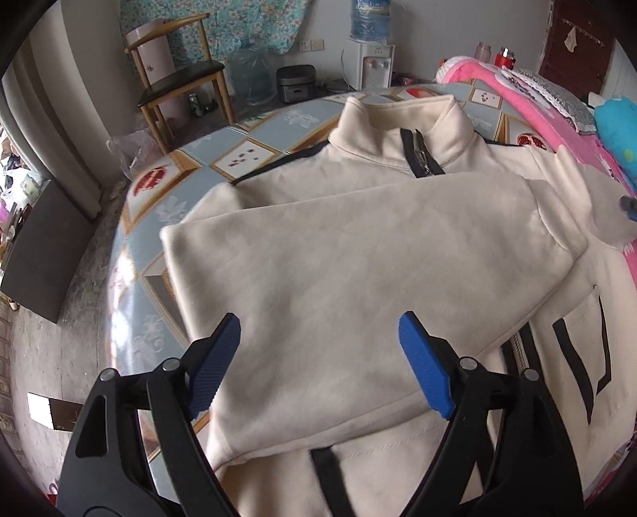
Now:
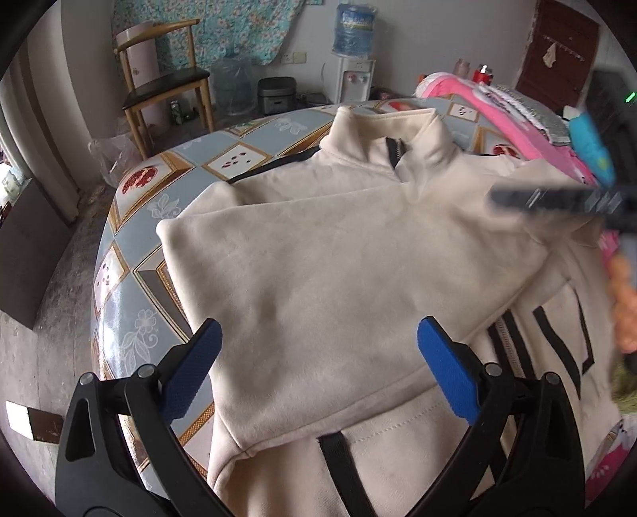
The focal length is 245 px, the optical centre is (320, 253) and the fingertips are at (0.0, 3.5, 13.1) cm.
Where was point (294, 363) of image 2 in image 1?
[289, 376]
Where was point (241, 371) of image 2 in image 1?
[237, 381]
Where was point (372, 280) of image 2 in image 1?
[378, 289]
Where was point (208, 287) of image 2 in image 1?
[208, 295]
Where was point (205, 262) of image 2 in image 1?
[205, 270]
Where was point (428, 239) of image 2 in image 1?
[443, 242]
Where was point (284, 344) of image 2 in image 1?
[281, 356]
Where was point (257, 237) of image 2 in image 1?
[259, 242]
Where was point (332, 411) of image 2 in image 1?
[324, 427]
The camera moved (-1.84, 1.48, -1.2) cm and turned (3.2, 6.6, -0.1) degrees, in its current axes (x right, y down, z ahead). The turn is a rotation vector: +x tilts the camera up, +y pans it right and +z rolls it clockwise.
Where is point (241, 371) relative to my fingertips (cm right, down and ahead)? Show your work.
In image 1: (237, 381)
Lens distortion: too large to triangulate
Depth ≈ 12.5 cm
Right of the camera ≈ -4.6 cm
Down from the camera ≈ 6.9 cm
From the fingertips = (right, down, depth) - fingertips = (-4.6, 6.9, 12.5) - (0.0, 3.5, 13.1) = (-4.6, 3.4, -0.6) cm
Between the fingers? no
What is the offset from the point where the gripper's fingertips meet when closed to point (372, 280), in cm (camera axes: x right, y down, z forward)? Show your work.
In image 1: (378, 289)
Lens distortion: small
Without the rotation = (378, 289) rotated by (-3.2, -6.6, 0.1) degrees = (349, 302)
Disparity in x = 349 - 372 = -23 px
Pixels from centre = 349 - 320 = 29 px
Depth = (focal length * move right - pixels from centre * move ahead) / disparity = (245 * (-1.84) - 29 * (-1.2)) / (-23) = (-450.8 - (-34.8)) / (-23) = -416 / (-23) = 18.1 cm
Right of the camera = (x - centre x) * depth / focal length = (372 - 320) * 18.1 / 245 = 3.8 cm
Down from the camera = (y - centre y) * depth / focal length = (280 - 253) * 18.1 / 245 = 2.0 cm
From the fingertips = (right, down, depth) - fingertips = (3.8, 2.0, 18.1) - (0.0, 3.5, 13.1) = (3.8, -1.5, 5.0) cm
Between the fingers? no
